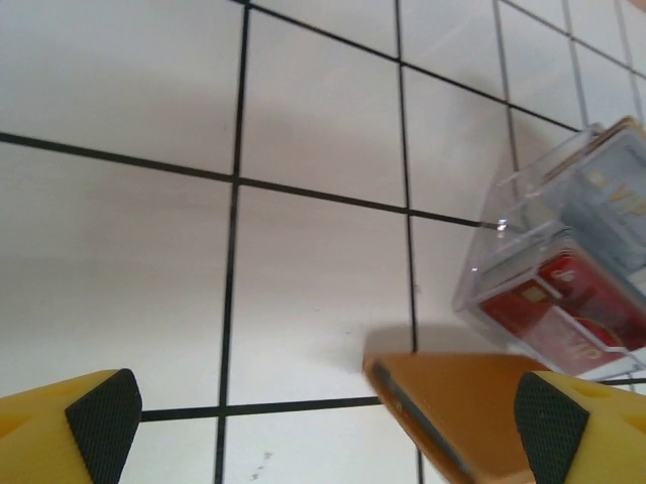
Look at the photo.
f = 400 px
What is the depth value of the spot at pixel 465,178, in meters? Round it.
About 0.26 meters.
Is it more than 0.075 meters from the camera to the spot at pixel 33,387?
Yep.
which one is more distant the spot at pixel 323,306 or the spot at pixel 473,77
The spot at pixel 473,77.
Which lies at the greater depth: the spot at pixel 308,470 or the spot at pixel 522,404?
The spot at pixel 308,470.
